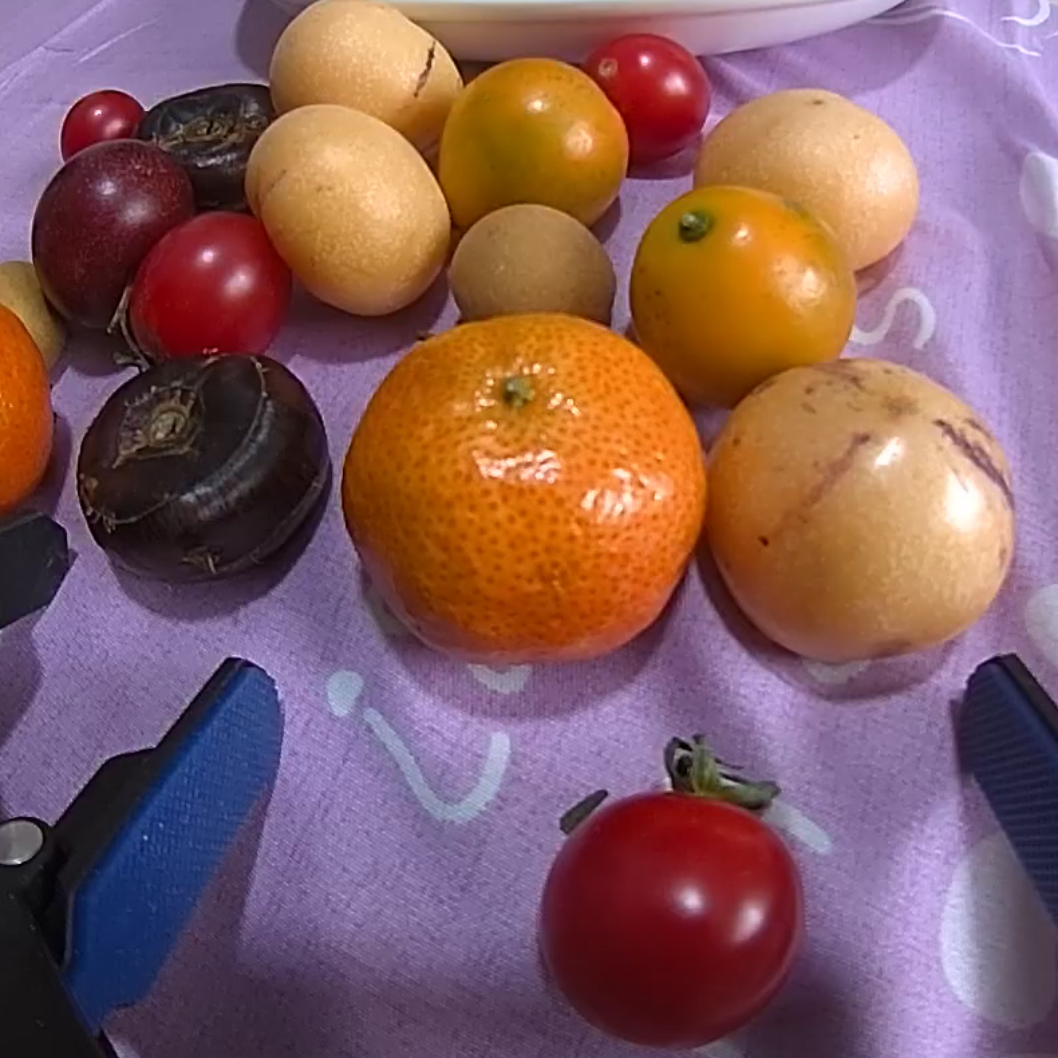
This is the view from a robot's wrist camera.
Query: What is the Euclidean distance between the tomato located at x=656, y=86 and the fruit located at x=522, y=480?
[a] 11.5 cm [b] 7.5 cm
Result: [a] 11.5 cm
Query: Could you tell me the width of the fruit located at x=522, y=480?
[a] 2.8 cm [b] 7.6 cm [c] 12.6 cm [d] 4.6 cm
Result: [d] 4.6 cm
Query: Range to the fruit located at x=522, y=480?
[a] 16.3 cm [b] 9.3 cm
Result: [b] 9.3 cm
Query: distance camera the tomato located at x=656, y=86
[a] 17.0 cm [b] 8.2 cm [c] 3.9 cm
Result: [a] 17.0 cm
